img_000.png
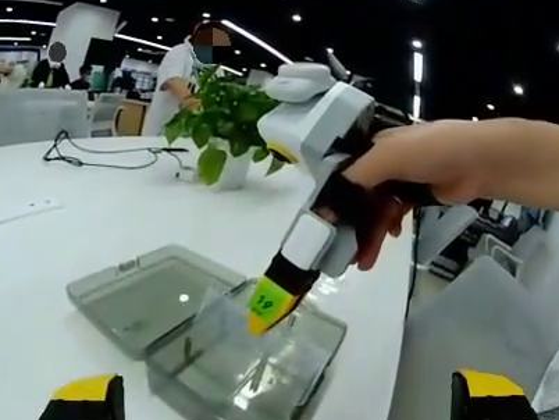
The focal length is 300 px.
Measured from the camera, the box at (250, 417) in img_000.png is 18.6 cm away.
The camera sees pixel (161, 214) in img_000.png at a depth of 49.8 cm.
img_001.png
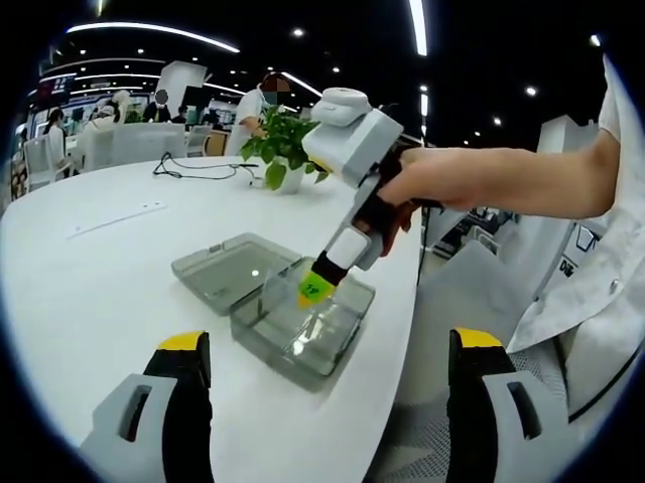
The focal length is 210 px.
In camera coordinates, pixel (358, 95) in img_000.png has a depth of 18.3 cm.
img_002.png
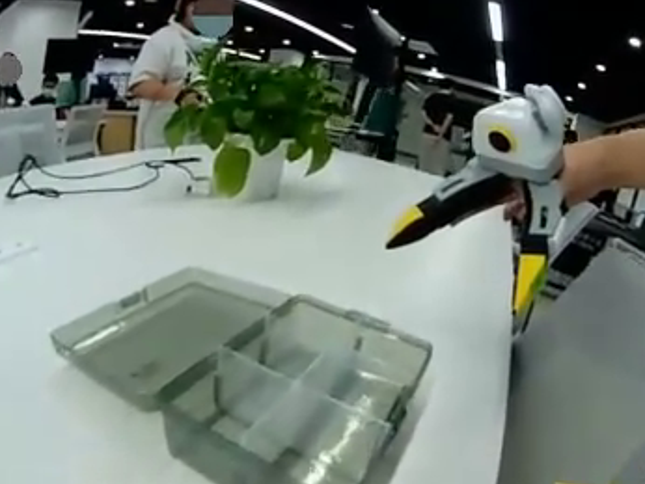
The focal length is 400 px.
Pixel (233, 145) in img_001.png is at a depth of 148.9 cm.
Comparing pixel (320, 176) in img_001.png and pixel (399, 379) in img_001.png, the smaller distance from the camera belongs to pixel (399, 379) in img_001.png.
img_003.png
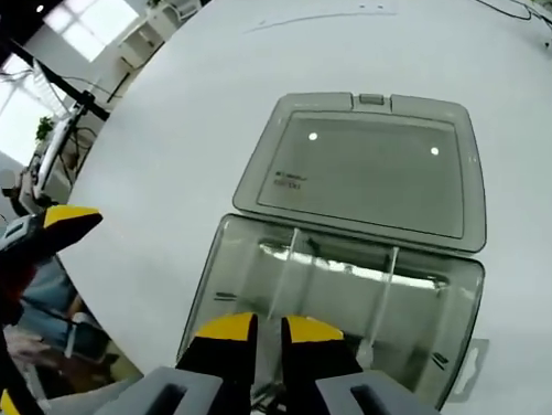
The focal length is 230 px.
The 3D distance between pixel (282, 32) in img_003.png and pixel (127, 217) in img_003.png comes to 37.8 cm.
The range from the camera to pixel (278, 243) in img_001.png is 41.6 cm.
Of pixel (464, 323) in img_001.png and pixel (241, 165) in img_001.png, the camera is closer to pixel (464, 323) in img_001.png.
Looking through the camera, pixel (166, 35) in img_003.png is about 264.6 cm away.
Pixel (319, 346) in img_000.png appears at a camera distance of 27.6 cm.
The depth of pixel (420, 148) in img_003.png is 13.7 cm.
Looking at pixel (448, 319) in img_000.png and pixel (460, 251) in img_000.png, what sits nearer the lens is pixel (448, 319) in img_000.png.
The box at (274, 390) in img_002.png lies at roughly 20.9 cm from the camera.
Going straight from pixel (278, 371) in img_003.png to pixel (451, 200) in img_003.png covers 16.1 cm.
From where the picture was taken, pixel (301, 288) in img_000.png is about 17.7 cm away.
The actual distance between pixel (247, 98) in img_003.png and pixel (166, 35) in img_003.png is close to 389.0 cm.
